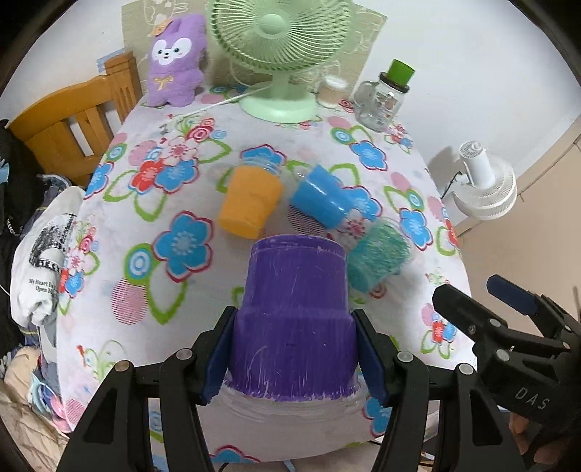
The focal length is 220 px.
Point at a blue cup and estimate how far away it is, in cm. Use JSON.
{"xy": [319, 195], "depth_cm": 26.5}
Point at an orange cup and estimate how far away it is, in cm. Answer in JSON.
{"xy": [255, 190], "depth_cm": 24.2}
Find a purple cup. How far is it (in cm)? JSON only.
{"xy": [295, 338], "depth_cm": 8.2}
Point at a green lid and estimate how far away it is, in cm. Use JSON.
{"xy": [402, 77], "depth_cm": 31.2}
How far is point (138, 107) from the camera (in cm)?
34.8
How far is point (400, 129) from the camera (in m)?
0.489
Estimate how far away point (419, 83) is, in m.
0.415
